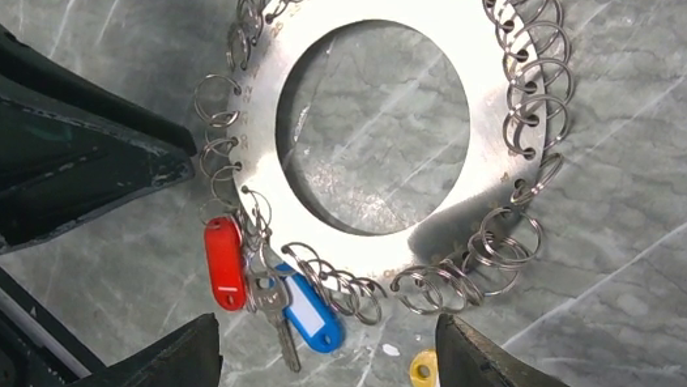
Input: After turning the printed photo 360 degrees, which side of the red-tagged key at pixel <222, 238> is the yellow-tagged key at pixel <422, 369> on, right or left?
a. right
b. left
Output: a
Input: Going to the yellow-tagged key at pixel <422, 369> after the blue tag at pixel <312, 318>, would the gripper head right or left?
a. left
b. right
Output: b
